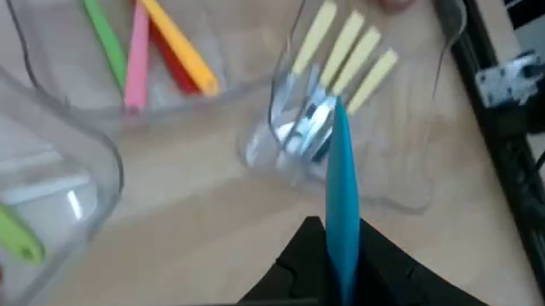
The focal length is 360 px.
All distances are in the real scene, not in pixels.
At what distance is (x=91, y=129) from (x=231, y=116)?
0.12m

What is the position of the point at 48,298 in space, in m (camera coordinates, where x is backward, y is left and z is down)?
(-0.272, 0.162, 0.107)

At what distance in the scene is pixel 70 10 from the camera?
316mm

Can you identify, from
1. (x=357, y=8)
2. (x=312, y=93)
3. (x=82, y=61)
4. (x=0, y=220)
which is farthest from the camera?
(x=357, y=8)

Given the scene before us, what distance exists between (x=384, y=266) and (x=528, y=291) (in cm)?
55.4

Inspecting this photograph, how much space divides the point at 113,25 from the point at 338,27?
9.34 inches

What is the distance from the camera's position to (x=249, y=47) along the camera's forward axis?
0.38m

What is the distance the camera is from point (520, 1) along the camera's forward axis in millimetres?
695

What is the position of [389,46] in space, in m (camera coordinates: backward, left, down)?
(-0.455, -0.149, -0.135)

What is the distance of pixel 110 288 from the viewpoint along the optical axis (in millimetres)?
288

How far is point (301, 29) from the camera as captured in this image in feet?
1.33

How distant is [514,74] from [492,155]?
129 mm

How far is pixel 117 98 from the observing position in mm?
318

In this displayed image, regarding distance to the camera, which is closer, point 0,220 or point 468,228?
point 0,220

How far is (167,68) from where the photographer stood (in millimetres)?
338

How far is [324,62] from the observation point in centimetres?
40.6

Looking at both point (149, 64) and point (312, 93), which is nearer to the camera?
point (149, 64)

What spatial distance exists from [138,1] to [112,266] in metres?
0.22

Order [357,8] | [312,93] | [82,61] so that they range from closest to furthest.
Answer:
[82,61], [312,93], [357,8]

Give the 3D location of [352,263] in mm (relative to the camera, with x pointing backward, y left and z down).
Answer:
(-77, -17, 24)

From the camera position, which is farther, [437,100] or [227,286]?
[437,100]

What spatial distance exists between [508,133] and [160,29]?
45.6 cm

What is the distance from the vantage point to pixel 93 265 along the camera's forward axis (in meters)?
0.29
